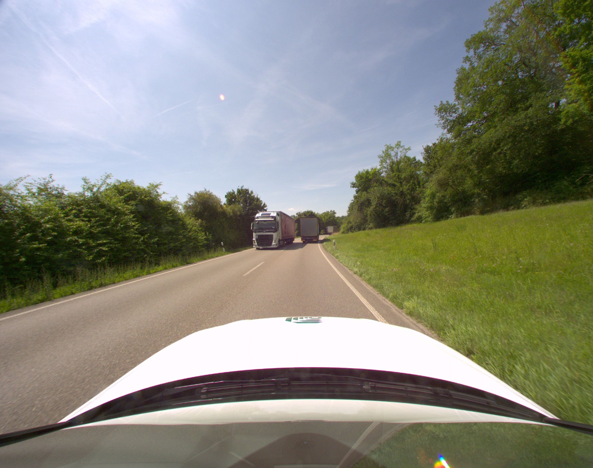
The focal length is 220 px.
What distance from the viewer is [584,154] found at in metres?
16.6

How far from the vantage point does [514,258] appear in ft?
20.6

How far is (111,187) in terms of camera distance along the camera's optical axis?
12309mm

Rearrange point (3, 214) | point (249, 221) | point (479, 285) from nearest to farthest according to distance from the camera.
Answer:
point (479, 285) → point (3, 214) → point (249, 221)

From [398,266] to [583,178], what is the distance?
61.4 feet

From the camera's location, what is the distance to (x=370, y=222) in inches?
1987

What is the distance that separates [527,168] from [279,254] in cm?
2389

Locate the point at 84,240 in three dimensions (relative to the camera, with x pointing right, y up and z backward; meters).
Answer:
(-7.97, -0.29, -8.20)

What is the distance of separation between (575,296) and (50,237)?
13.7 m

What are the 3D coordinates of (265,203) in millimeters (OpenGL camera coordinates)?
(-5792, 4744, -37029)

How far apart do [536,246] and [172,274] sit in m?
12.3

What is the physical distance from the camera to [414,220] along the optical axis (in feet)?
106

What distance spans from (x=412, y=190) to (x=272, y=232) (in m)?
27.7

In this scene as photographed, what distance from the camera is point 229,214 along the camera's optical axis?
2601cm

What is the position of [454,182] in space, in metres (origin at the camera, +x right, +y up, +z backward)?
(17.12, 5.55, -24.70)

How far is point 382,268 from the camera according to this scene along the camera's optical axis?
28.7 ft

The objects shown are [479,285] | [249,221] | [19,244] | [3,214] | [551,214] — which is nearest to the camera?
[479,285]

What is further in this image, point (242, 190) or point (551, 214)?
point (242, 190)

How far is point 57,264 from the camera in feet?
24.8

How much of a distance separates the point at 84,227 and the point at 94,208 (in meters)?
1.77

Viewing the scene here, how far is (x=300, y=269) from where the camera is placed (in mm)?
9594

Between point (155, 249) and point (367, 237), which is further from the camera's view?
point (367, 237)

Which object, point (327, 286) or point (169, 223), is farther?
point (169, 223)
